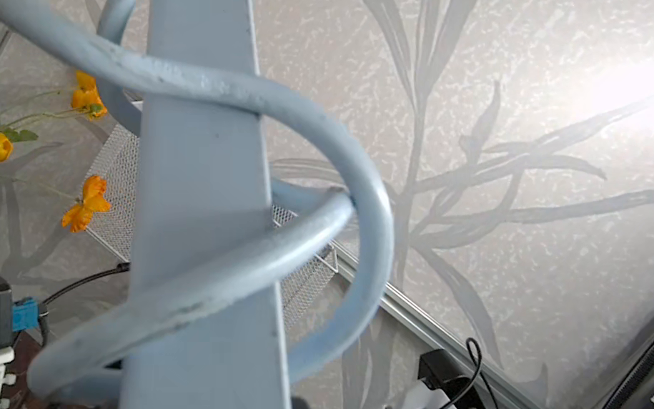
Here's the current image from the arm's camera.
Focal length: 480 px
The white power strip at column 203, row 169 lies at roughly 90 mm from the camera.
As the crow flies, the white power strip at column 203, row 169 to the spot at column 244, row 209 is 11 mm.
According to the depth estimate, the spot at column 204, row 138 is 93 mm from the camera.
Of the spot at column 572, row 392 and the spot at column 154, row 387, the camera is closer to the spot at column 154, row 387.
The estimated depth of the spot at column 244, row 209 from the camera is 87 mm.
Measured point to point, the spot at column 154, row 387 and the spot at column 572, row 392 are 867 mm apart.
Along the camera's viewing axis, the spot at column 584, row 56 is 731 mm out.
